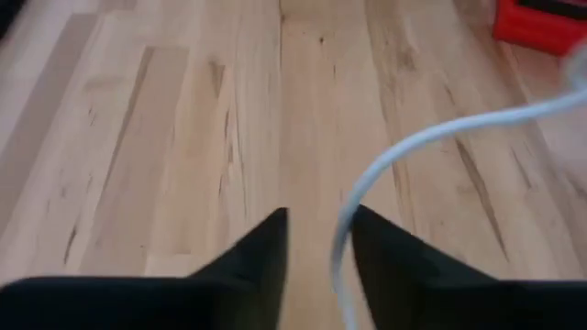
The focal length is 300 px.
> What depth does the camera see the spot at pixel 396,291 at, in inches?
2.9 inches.
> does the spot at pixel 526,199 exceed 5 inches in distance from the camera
Yes.
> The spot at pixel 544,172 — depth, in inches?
9.1 inches.
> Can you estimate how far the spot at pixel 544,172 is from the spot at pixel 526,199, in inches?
1.3 inches.
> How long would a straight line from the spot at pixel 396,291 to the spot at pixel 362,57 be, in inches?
10.0 inches.
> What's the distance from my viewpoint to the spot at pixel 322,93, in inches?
10.3 inches.
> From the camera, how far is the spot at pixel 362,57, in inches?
11.1 inches.
